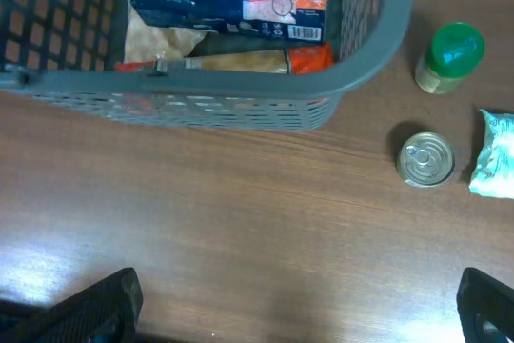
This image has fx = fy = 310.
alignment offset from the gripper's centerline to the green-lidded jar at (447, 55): 18.5 centimeters to the right, then 4.2 centimeters up
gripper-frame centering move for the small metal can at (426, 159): 17.4 centimeters to the right, then 9.4 centimeters down
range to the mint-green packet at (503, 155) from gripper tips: 43.2 centimeters
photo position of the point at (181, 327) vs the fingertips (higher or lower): lower
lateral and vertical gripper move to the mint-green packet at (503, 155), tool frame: 27.6 centimeters to the right, then 8.5 centimeters down
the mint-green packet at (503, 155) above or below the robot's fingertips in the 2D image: above
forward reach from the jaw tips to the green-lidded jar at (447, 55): 34.6 centimeters
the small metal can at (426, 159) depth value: 43.0 centimeters
